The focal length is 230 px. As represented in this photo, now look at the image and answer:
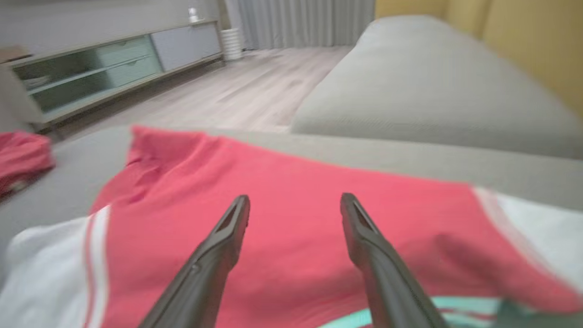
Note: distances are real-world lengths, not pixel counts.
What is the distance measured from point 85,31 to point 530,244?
8.900 ft

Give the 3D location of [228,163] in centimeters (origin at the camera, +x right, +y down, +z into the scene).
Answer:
(-6.8, -0.1, 24.9)

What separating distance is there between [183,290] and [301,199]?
14.7 centimetres

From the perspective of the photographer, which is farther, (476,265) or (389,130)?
(389,130)

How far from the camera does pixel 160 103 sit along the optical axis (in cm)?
193.4

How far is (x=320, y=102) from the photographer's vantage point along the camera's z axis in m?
0.53

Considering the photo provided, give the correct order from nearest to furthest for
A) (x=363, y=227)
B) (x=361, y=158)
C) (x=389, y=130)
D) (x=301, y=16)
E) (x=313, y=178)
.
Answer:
1. (x=363, y=227)
2. (x=313, y=178)
3. (x=361, y=158)
4. (x=389, y=130)
5. (x=301, y=16)

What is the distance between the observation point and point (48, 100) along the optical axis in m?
1.53

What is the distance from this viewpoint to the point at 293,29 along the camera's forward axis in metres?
3.43

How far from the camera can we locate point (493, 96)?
431 mm

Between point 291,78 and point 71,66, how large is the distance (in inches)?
65.92

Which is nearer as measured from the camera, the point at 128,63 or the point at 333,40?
the point at 128,63

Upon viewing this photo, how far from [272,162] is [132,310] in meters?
0.17

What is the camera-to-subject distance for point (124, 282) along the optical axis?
14.6 cm

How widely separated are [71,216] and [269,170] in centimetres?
21.9

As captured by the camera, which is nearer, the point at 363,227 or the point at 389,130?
the point at 363,227

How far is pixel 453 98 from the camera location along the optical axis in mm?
442

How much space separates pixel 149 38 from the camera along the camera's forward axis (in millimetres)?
1984

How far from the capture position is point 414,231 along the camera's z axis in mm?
158

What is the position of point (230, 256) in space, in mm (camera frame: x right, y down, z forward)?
(-22, 33, 79)

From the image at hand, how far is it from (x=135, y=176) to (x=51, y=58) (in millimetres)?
2119

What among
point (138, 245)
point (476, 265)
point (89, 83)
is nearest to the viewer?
point (476, 265)

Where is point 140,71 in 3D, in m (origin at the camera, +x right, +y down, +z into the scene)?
(-1.277, -0.778, 1.954)
